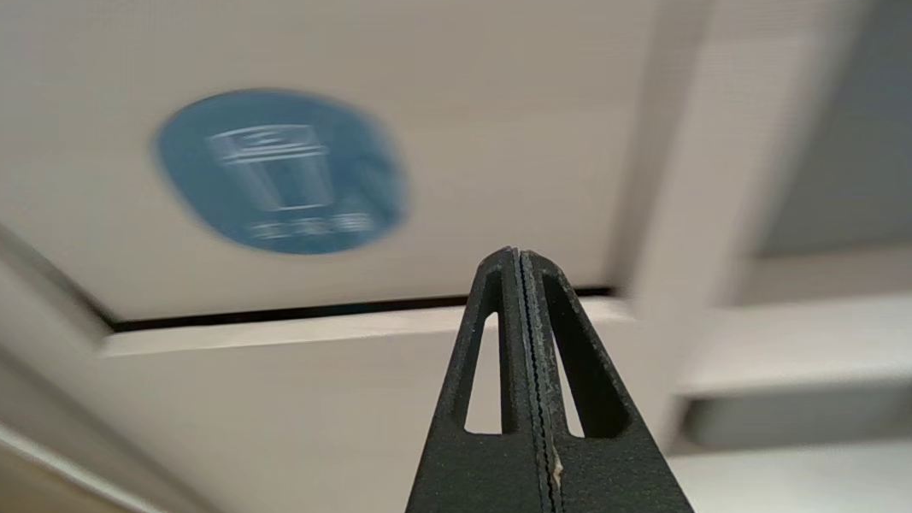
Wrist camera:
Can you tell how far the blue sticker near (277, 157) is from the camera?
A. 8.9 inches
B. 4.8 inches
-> A
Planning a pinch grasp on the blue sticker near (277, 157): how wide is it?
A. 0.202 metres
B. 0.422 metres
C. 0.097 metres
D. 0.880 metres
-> C
